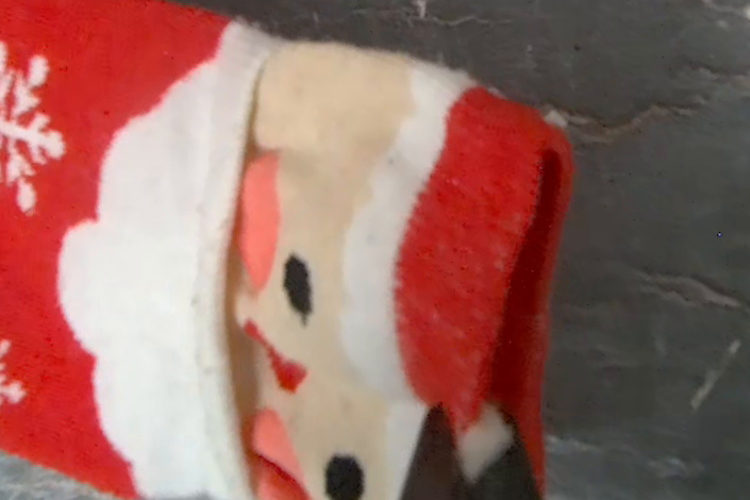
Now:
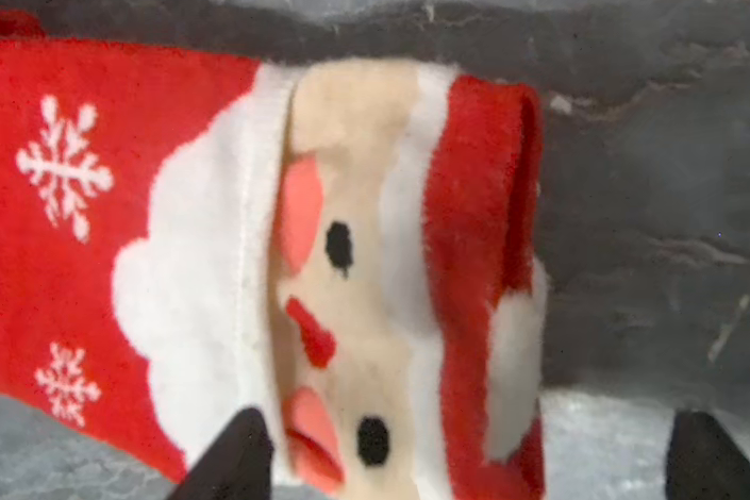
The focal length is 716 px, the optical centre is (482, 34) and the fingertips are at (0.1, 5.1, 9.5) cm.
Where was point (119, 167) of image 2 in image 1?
[71, 134]
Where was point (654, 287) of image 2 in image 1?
[639, 325]
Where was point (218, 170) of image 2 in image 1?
[173, 156]
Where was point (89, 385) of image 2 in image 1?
[11, 385]
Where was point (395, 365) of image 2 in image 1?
[371, 407]
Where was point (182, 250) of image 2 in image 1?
[132, 241]
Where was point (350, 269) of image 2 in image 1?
[309, 315]
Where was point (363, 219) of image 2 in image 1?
[325, 262]
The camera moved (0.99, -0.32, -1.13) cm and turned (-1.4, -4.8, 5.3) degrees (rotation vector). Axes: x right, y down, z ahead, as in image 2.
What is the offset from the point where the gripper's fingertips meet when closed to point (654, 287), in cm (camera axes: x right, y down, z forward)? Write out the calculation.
In image 1: (639, 325)
Lens distortion: small
Corrected for the turn = (639, 325) rotated by (1.4, 4.8, -5.3) degrees = (727, 293)
Disparity in x = 727 - 654 = 73 px
Pixels from centre = 727 - 482 = 245 px
Depth = (focal length × move right - pixels from centre × move ahead) / disparity = (716 × 0.99 - 245 × (-1.13)) / 73 = (708.84 - (-276.85)) / 73 = 985.69 / 73 = 13.5 cm
Right of the camera ≈ 3.3 cm
Down from the camera ≈ 4.5 cm
Offset = (right, down, depth) - fingertips = (3.3, 4.5, 13.5) - (0.1, 5.1, 9.5) = (3.2, -0.6, 4.0) cm
Between the fingers? no
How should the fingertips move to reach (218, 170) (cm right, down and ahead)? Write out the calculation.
In image 1: (173, 156)
Lens distortion: small
Corrected for the turn = (173, 156) rotated by (1.4, 4.8, -5.3) degrees = (254, 159)
Disparity in x = 254 - 218 = 36 px
Pixels from centre = 254 - 482 = -228 px
Depth = (focal length × move right - pixels from centre × move ahead) / disparity = (716 × 0.99 - (-228) × (-1.13)) / 36 = (708.84 - 257.64) / 36 = 451.2 / 36 = 12.5 cm
Right of the camera ≈ -4.6 cm
Down from the camera ≈ 2.2 cm
Offset = (right, down, depth) - fingertips = (-4.6, 2.2, 12.5) - (0.1, 5.1, 9.5) = (-4.7, -2.9, 3.0) cm
Between the fingers? no
